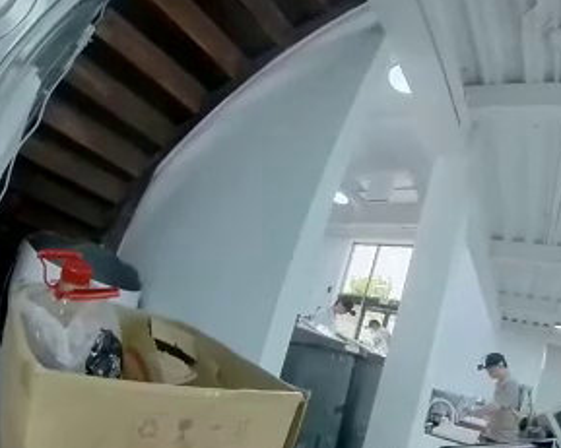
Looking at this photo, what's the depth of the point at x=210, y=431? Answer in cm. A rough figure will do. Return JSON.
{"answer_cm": 43}

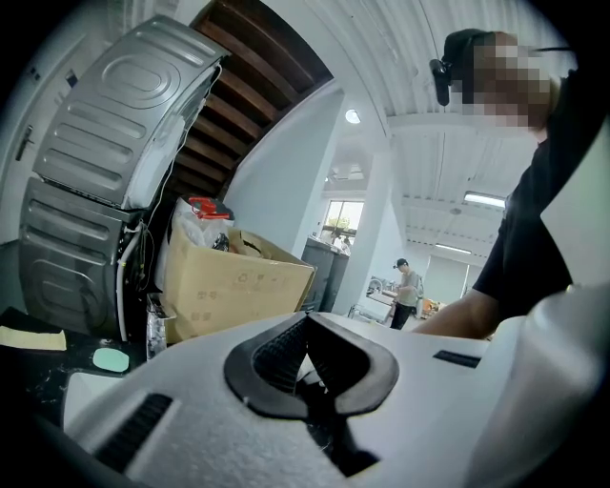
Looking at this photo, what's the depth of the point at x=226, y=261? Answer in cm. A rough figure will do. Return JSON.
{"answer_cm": 36}

